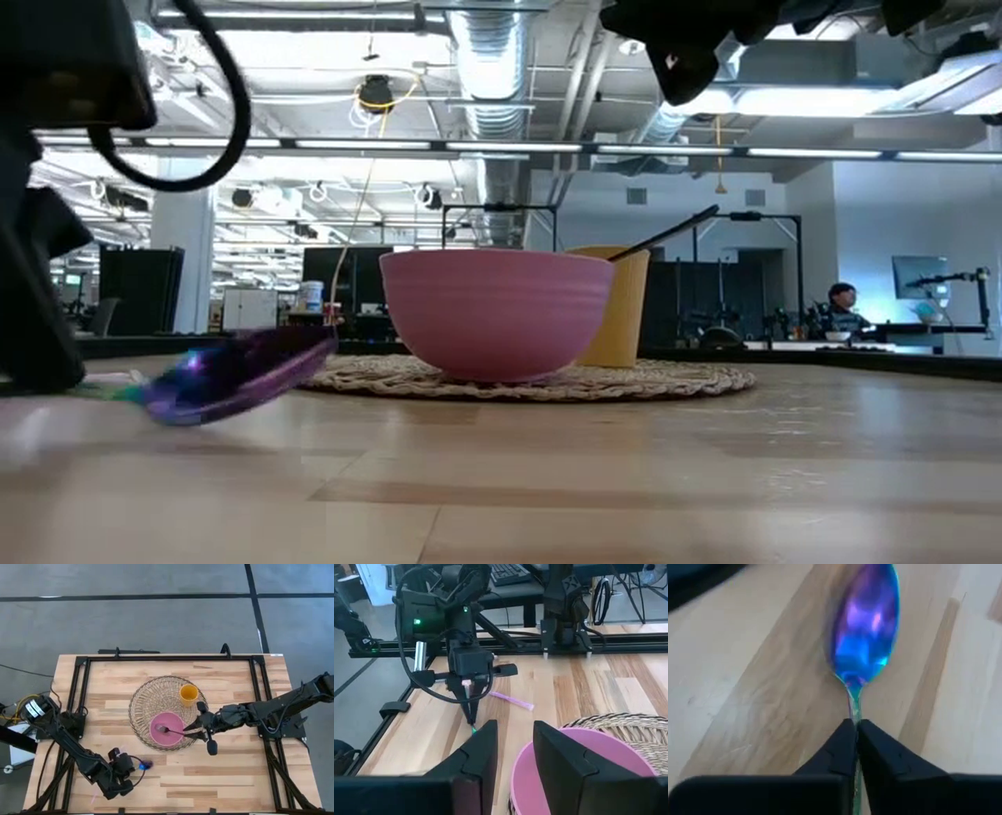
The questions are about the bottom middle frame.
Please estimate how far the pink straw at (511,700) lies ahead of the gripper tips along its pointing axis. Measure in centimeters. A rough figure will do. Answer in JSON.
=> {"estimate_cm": 33}
